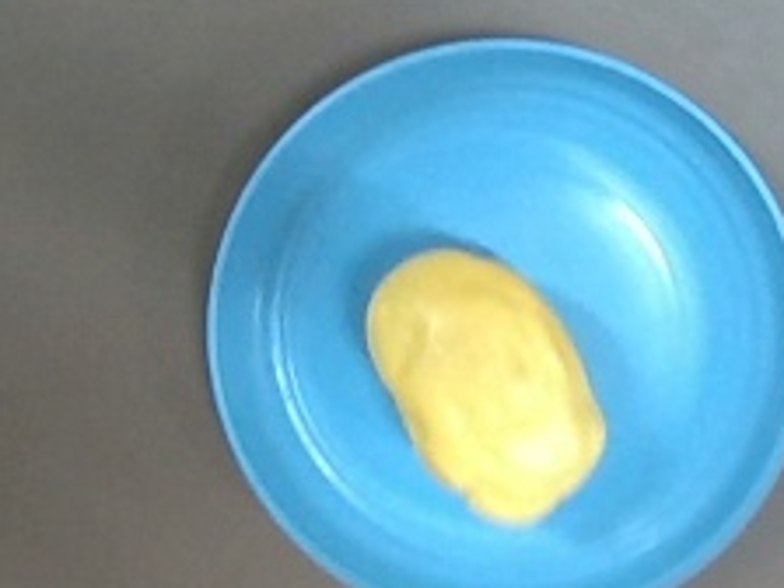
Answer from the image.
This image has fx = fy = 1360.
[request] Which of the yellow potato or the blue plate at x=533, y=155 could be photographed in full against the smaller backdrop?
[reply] the yellow potato
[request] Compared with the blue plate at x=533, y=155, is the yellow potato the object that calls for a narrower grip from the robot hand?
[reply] yes
